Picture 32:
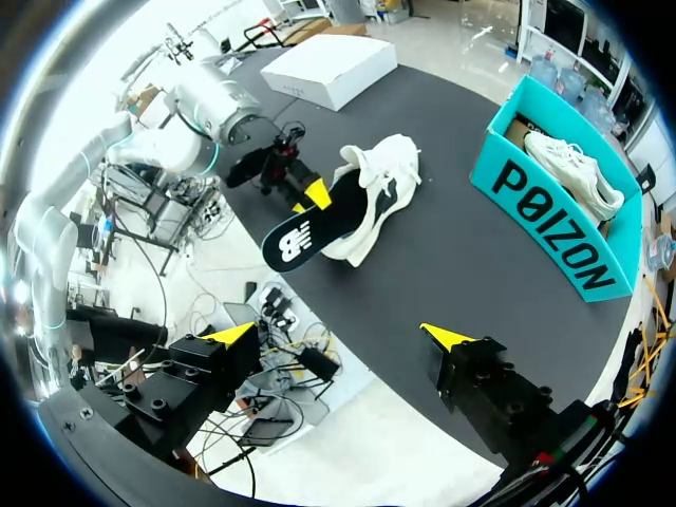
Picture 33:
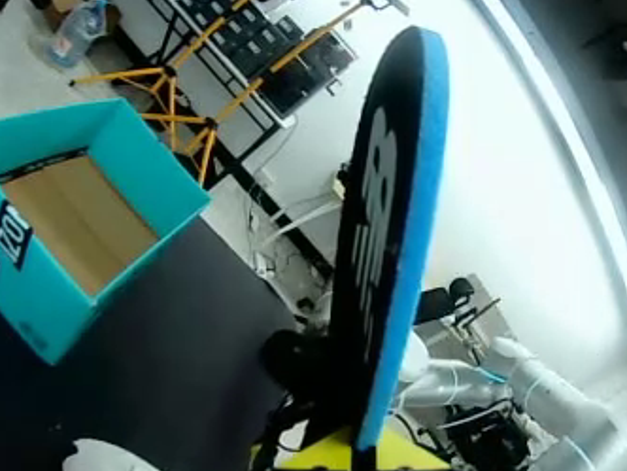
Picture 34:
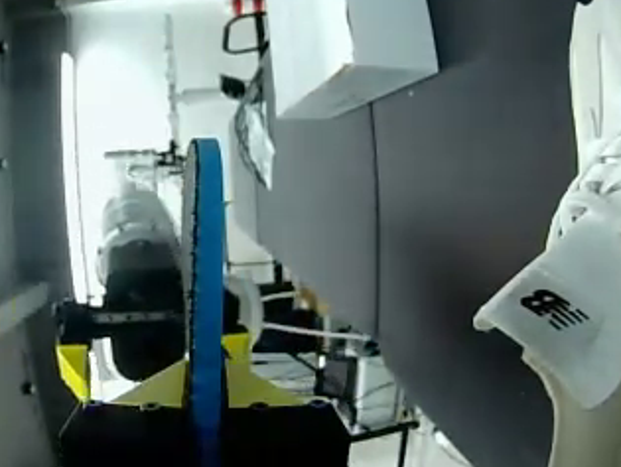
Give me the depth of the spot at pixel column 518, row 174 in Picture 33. Around 324.0 centimetres.
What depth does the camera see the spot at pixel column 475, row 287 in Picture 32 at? Around 34.3 centimetres.
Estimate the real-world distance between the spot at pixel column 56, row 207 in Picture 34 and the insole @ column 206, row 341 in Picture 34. Around 494.7 centimetres.
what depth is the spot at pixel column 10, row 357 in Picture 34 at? Around 363.7 centimetres.
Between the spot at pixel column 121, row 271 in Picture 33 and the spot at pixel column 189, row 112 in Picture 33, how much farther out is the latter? Around 235.1 centimetres.
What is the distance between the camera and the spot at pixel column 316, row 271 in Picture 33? Around 370.6 centimetres.
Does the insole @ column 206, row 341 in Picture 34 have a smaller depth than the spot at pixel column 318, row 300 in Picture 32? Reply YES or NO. YES.
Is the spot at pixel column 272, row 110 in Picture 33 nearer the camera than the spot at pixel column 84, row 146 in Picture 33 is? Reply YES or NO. NO.
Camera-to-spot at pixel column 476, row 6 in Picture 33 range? Around 281.1 centimetres.
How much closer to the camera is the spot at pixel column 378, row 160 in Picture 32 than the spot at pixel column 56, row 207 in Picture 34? 376.1 centimetres.
